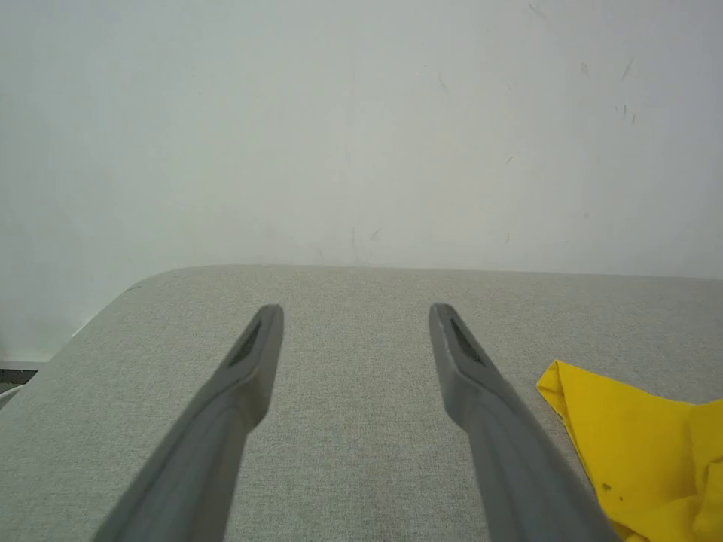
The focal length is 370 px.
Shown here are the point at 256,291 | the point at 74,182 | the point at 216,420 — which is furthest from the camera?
the point at 74,182

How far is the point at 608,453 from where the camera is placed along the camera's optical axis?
0.224m

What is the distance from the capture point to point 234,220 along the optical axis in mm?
638

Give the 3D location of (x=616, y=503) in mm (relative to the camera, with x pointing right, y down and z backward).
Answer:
(153, 140, -204)

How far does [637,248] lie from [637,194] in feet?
0.334

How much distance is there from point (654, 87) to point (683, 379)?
46.2 cm

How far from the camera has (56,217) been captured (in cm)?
64.3

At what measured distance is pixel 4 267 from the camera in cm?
69.2

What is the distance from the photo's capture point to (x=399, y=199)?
614 mm

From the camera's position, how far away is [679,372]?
0.295m

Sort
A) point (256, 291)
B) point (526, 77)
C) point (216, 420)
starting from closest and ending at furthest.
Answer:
point (216, 420) → point (256, 291) → point (526, 77)

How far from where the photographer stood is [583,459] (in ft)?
0.736

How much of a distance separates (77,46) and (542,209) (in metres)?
0.744

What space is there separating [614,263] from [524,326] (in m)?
0.429

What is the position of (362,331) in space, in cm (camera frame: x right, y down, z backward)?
(0.1, 5.8, -35.2)

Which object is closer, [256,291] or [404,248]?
[256,291]

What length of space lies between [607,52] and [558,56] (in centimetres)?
7.0

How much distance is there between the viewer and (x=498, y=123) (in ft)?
1.827

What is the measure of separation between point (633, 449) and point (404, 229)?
1.527ft

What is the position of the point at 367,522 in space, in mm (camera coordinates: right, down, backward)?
(3, 140, -197)

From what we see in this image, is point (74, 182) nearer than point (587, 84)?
No

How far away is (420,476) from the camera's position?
8.68 inches

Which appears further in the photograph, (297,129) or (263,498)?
(297,129)
